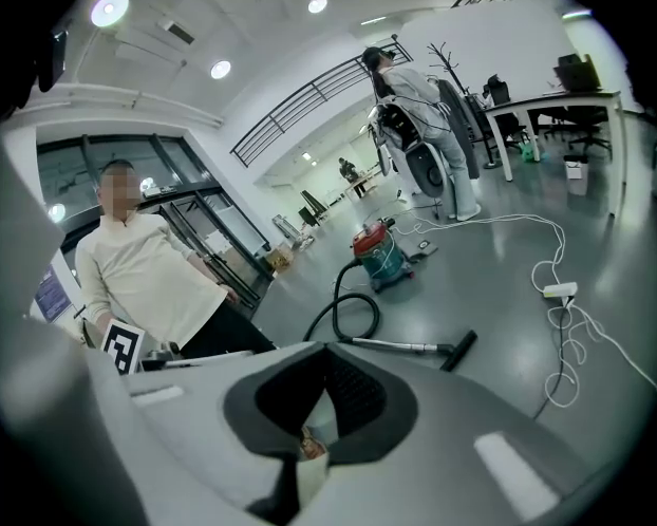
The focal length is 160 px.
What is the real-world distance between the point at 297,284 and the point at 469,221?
2231 millimetres

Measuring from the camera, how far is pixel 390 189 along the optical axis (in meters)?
3.33

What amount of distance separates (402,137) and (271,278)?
3.29 m

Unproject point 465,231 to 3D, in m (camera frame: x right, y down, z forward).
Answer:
(1.081, -0.250, 1.028)

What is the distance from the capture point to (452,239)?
107.0cm

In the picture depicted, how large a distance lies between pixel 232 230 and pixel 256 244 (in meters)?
0.66

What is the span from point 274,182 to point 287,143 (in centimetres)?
209.3

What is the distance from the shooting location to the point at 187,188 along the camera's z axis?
7.603 ft

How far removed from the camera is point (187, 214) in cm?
222.6

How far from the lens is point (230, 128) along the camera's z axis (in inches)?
139.95

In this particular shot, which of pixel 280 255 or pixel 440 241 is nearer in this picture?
pixel 440 241

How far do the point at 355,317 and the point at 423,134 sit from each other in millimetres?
1433

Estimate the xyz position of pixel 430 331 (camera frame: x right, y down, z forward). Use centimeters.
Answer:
(53.5, 35.6, 71.7)

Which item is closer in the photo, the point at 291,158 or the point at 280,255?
the point at 280,255

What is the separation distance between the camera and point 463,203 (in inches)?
42.79

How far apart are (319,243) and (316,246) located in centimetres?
11.1

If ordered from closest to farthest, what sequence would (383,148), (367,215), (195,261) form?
1. (195,261)
2. (383,148)
3. (367,215)

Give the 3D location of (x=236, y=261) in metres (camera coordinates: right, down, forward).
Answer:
(-1.781, -0.034, 2.826)

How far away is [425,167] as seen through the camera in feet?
3.43

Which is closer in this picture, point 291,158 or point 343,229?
point 343,229

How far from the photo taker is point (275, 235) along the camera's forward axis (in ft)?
13.13

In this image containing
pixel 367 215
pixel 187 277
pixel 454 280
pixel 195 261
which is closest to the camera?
pixel 187 277

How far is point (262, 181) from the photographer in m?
4.73
